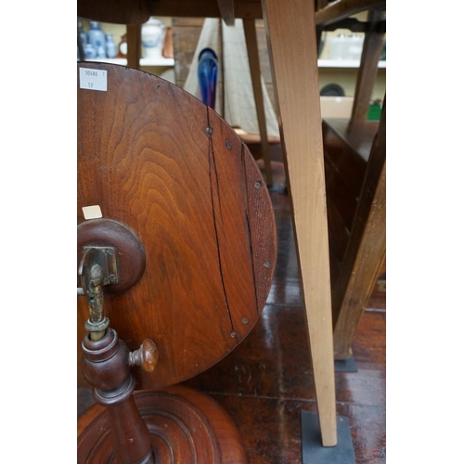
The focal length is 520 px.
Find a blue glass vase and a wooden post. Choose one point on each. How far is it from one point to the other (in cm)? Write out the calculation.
Blue glass vase: at (208, 76), depth ≈ 203.0 cm
Wooden post: at (363, 248), depth ≈ 94.8 cm
Offset in the image plane ≈ 72.2 cm
Depth offset = 203.0 − 94.8 = 108.2 cm
Straight-line distance = √(offset in the image plane² + depth offset²) = √(72.2² + 108.2²) = 130.1 cm
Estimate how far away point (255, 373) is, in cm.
107.5
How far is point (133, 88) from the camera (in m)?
0.66
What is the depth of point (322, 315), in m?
0.78
